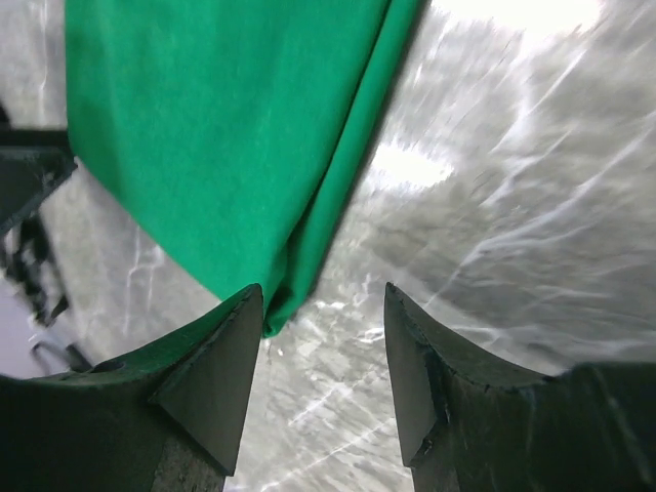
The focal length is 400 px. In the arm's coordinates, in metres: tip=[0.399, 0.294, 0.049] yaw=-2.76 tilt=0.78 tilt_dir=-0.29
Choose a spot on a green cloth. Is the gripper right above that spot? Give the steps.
Green cloth: pixel (223, 115)
Going straight down, the gripper lands at: (367, 264)
Offset right in the picture: about -0.069 m
Offset up in the picture: about 0.058 m
Picture right, in the arm's axes = (cos(yaw), sin(yaw)) = (cos(-2.76), sin(-2.76)) = (-0.928, -0.372)
Picture up, in the arm's axes = (-sin(yaw), cos(yaw)) = (0.372, -0.928)
Move = offset right * picture right + offset up * picture up = -0.069 * (-0.928, -0.372) + 0.058 * (0.372, -0.928) = (0.086, -0.028) m
New position = tip + move = (0.399, 0.294) + (0.086, -0.028) = (0.485, 0.266) m
Distance to move = sqrt(0.086^2 + (-0.028)^2) = 0.090 m
Lined up (within 0.02 m)? 0.090 >= 0.02, so no
